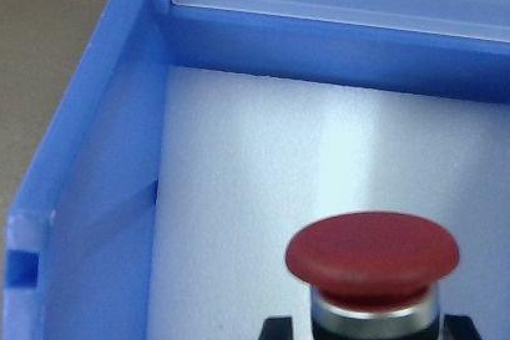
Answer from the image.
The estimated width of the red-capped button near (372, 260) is 4.4cm.
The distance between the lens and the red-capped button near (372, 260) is 14.1cm.
